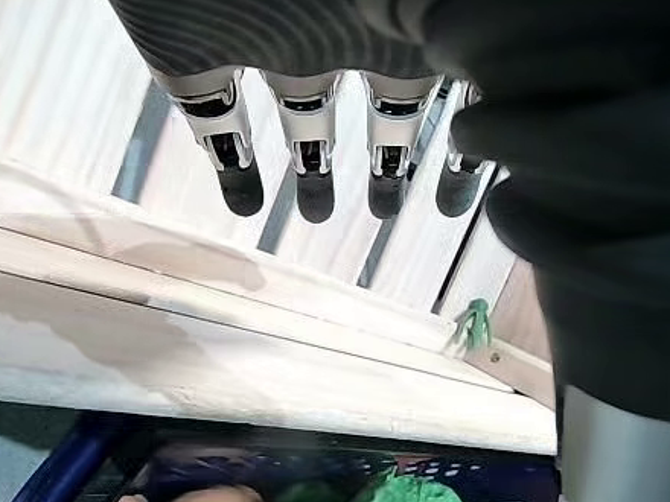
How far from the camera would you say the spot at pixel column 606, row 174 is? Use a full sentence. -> The spot at pixel column 606, row 174 is at a depth of 5 centimeters.
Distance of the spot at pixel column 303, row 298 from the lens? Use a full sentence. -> The spot at pixel column 303, row 298 lies at roughly 26 centimeters from the camera.
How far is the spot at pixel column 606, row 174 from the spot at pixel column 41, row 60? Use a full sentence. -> The distance from the spot at pixel column 606, row 174 to the spot at pixel column 41, row 60 is 23 centimeters.
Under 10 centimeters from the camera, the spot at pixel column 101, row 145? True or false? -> false
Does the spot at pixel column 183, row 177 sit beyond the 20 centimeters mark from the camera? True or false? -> true
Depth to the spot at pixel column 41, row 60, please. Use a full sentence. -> The camera is separated from the spot at pixel column 41, row 60 by 21 centimeters.
